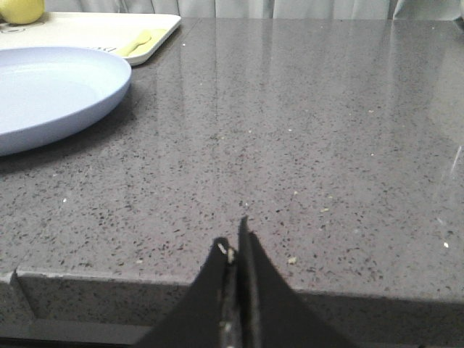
Question: Suppose you drive the end effector forward by 0.5 meters. Would you still come up short of the plate at <56, 90>?
Answer: no

Question: Shift the hand to face the plate at <56, 90>: how much over and up or down? No need to be exact.
Answer: It needs 0.19 meters to the left and 0.01 meters up.

